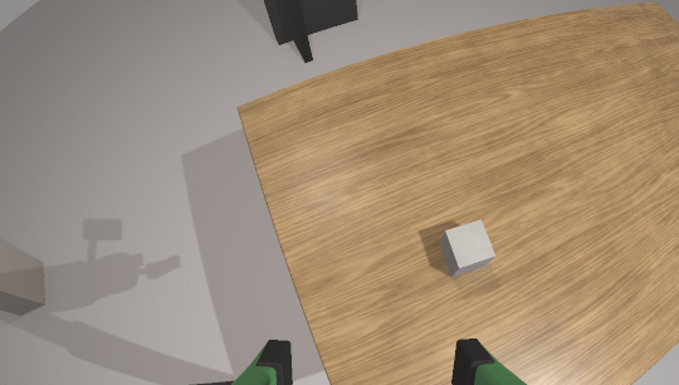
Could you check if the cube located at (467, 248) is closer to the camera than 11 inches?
no
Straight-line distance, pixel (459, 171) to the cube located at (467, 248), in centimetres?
approx. 12.3 centimetres
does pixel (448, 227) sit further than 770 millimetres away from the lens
no
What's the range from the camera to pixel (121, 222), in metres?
approx. 1.392 metres
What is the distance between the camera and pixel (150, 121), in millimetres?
approx. 1625 millimetres
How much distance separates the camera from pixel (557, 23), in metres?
approx. 0.564 metres
